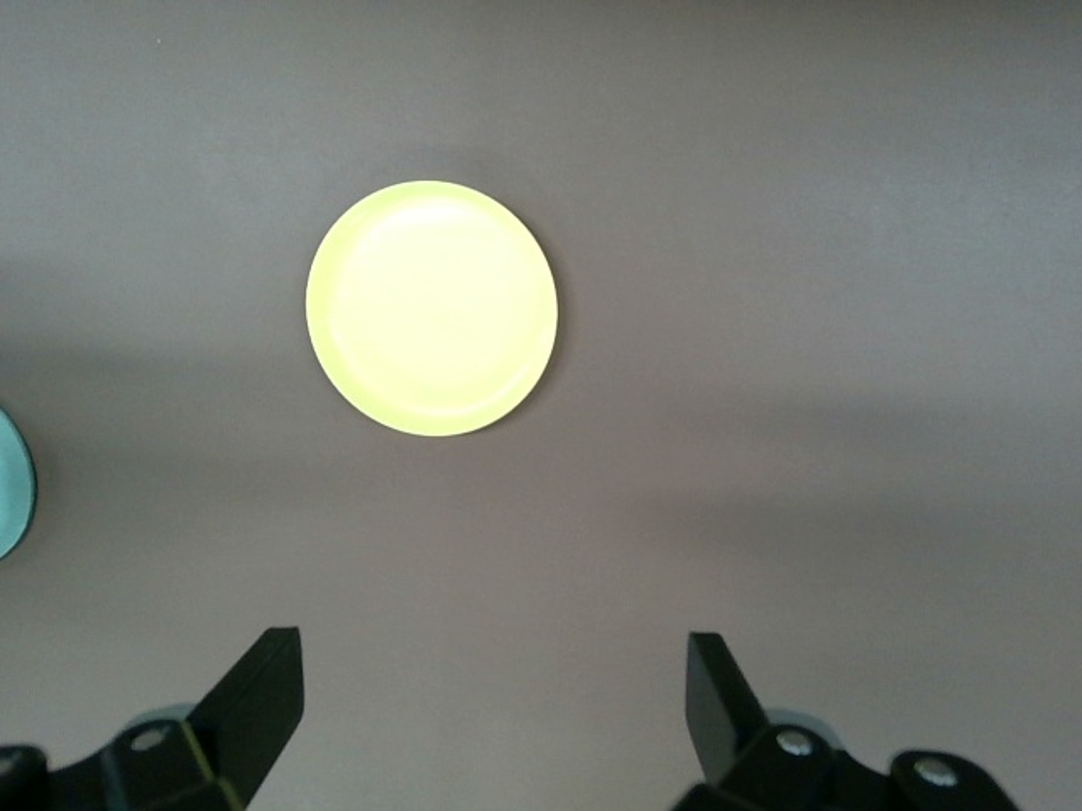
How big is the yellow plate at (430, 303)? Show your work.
Real span ≈ 18.6 cm
Opposite edges: (431, 181), (431, 435)
Span in pixels = 435 − 181 = 254 px
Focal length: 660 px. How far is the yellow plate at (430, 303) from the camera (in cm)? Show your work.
Depth = focal length × real span / span in pixels = 660 × 18.6 / 254 = 48.3 cm
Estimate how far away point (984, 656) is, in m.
0.525
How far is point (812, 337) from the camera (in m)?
0.483
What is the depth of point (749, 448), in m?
0.502
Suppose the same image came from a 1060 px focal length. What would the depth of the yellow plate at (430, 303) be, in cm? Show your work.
Depth = focal length × real span / span in pixels = 1060 × 18.6 / 254 = 77.6 cm
